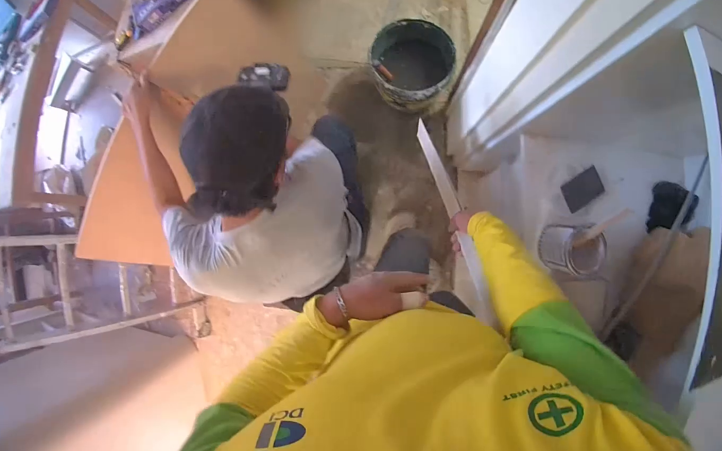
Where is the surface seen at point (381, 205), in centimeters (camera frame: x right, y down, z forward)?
(8.4, -8.1, 133.4)

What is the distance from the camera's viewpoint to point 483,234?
0.524 metres

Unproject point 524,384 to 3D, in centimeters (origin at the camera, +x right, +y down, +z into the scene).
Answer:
(12.0, 12.3, 20.6)

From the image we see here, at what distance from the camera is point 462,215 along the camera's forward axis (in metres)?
0.619

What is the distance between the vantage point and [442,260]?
52.52 inches

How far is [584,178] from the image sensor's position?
1.976ft

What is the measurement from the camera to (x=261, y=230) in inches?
22.95

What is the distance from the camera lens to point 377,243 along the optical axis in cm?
132.6

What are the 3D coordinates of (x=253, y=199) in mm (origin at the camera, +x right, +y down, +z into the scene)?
(-171, -40, 504)

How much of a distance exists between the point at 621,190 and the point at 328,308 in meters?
0.705

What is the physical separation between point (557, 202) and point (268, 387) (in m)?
0.644

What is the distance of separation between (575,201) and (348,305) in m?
0.537

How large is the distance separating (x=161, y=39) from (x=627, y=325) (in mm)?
1441

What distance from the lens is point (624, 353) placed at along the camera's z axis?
1.814ft

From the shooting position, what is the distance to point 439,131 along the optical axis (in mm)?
1331

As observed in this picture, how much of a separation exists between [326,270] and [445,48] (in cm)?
94.7

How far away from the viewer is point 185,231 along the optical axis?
0.647 meters

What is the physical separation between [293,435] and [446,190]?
0.617m
